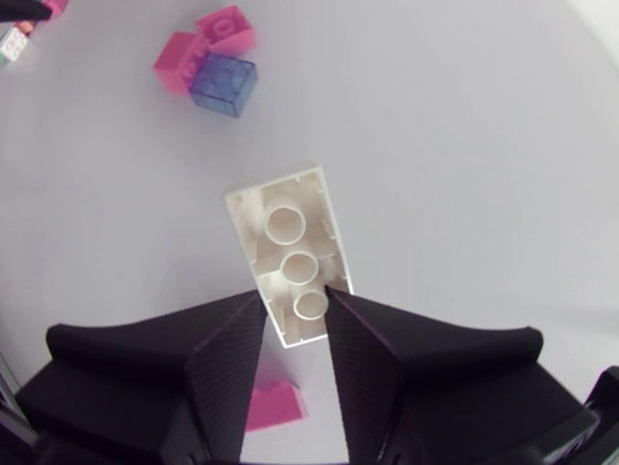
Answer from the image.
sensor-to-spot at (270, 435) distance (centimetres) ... 15.3
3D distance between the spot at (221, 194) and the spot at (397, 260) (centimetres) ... 10.9
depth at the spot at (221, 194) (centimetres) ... 16.2
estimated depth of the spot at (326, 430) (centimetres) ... 15.6
